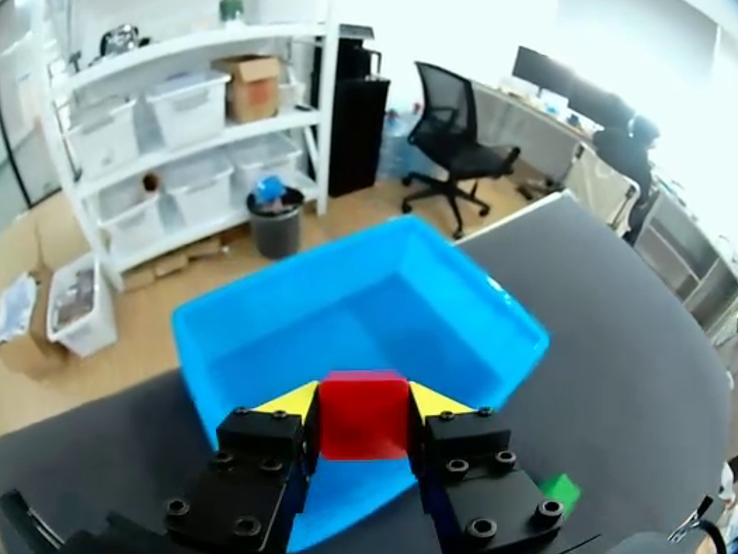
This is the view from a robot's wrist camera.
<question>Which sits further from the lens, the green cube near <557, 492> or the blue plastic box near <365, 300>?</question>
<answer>the blue plastic box</answer>
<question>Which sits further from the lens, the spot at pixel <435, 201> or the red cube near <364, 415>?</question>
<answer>the spot at pixel <435, 201></answer>
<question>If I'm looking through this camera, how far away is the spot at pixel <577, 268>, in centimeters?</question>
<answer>38 centimeters</answer>
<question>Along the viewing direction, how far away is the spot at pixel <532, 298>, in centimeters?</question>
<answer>33 centimeters</answer>
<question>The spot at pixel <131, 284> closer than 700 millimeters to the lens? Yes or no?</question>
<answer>no</answer>
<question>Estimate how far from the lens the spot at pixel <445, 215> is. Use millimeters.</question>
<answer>1671 millimeters</answer>
